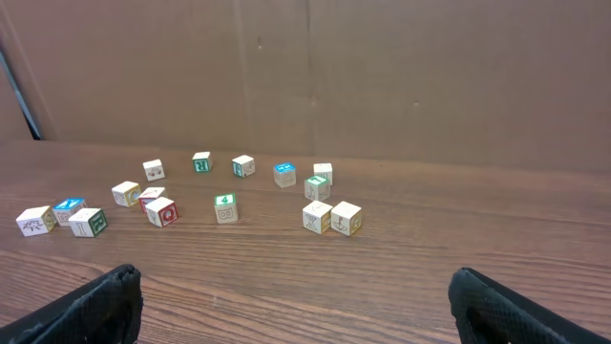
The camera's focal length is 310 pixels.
Prompt: Tell me the width of the whitish cube at (317, 210) in the real world. (in centimetres)
Response: Something like 3.5 centimetres.

Prompt: Distance, the letter cube at (88, 221) to the whitish cube at (317, 210) in centimetres?
Response: Best guess: 31.3 centimetres.

Prompt: I want to know how far the letter cube at (88, 221) is from the camera. (in centimetres)
Response: The depth is 41.9 centimetres.

Prompt: Tell me how far into the scene the whitish cube at (317, 210) sits, measured from the camera. (in centimetres)
Response: About 40.7 centimetres.

